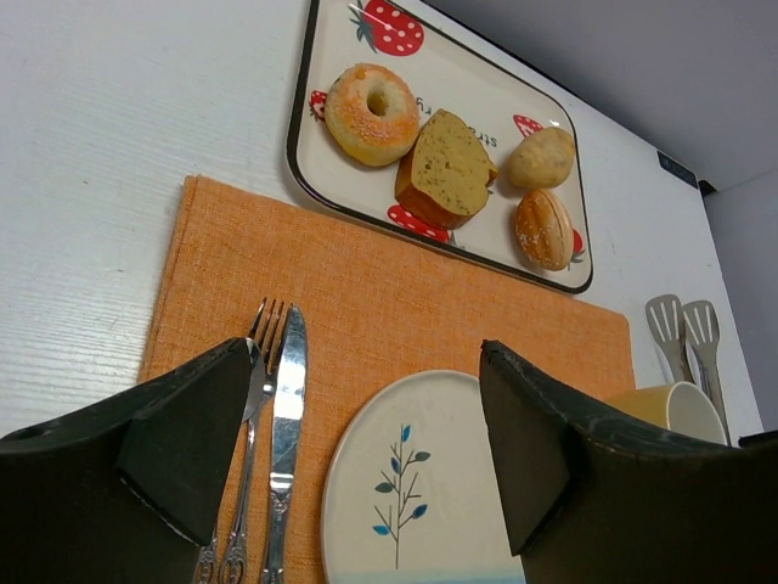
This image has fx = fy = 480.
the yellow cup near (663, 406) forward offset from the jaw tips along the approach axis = 3.2 inches
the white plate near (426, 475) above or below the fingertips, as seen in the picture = Below
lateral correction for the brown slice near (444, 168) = Right
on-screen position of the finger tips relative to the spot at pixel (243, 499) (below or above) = Above
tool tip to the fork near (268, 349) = 7.0 inches
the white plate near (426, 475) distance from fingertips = 8.8 inches
